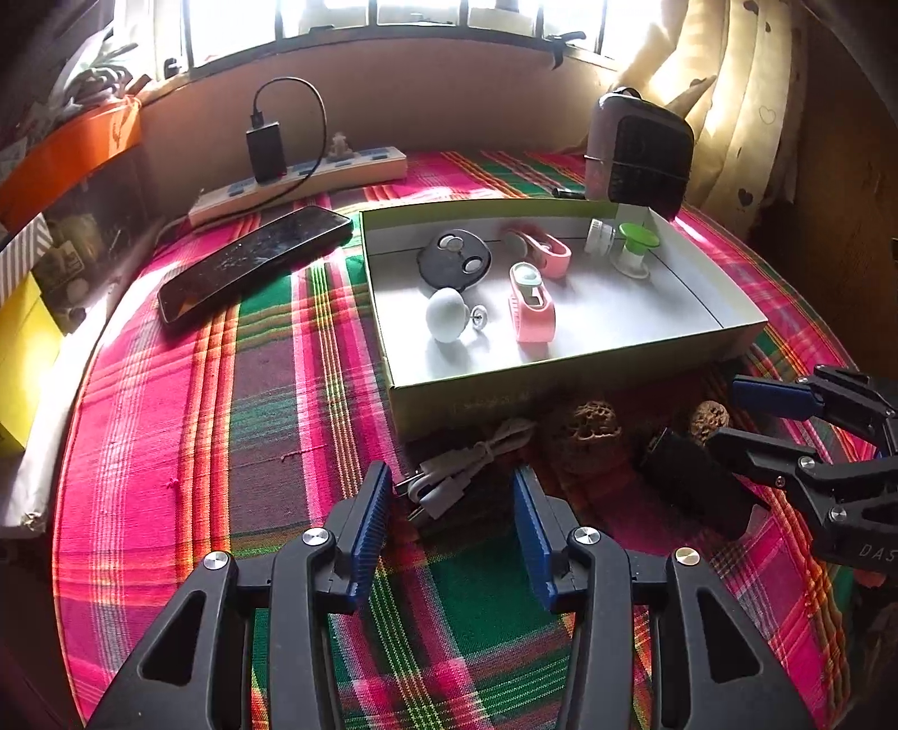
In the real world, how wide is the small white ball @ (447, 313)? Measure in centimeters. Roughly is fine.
2 cm
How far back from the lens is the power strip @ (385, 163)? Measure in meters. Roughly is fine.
0.32 m
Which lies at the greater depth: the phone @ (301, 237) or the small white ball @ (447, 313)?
The phone
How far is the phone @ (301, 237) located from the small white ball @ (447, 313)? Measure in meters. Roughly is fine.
0.15 m
